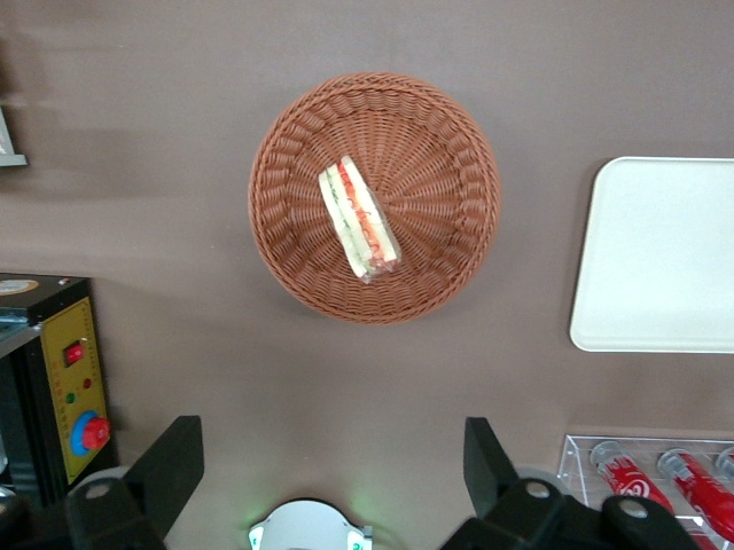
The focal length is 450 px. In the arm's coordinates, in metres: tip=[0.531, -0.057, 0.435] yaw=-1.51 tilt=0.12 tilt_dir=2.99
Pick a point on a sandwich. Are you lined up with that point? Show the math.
Sandwich: pixel (360, 219)
Spot straight below the gripper: (364, 245)
Error right in the image ≈ -0.003 m
Error up in the image ≈ 0.025 m
Image right, in the arm's axes = (cos(yaw), sin(yaw)) = (cos(-1.51), sin(-1.51)) = (0.061, -0.998)
Image up, in the arm's axes = (-sin(yaw), cos(yaw)) = (0.998, 0.061)
Move = error right * image right + error up * image up = -0.003 * (0.061, -0.998) + 0.025 * (0.998, 0.061) = (0.025, 0.005) m
New position = tip + move = (0.531, -0.057) + (0.025, 0.005) = (0.556, -0.052) m
Distance to move = sqrt(0.025^2 + 0.005^2) = 0.025 m
Lined up (within 0.02 m)? 0.025 >= 0.02, so no
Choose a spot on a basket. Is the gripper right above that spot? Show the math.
Basket: pixel (459, 264)
Spot straight below the gripper: (364, 245)
Error right in the image ≈ 0.115 m
Error up in the image ≈ -0.039 m
Image right, in the arm's axes = (cos(yaw), sin(yaw)) = (cos(-1.51), sin(-1.51)) = (0.061, -0.998)
Image up, in the arm's axes = (-sin(yaw), cos(yaw)) = (0.998, 0.061)
Move = error right * image right + error up * image up = 0.115 * (0.061, -0.998) + (-0.039) * (0.998, 0.061) = (-0.032, -0.117) m
New position = tip + move = (0.531, -0.057) + (-0.032, -0.117) = (0.499, -0.174) m
Distance to move = sqrt((-0.032)^2 + (-0.117)^2) = 0.121 m
Lined up (within 0.02 m)? 0.121 >= 0.02, so no
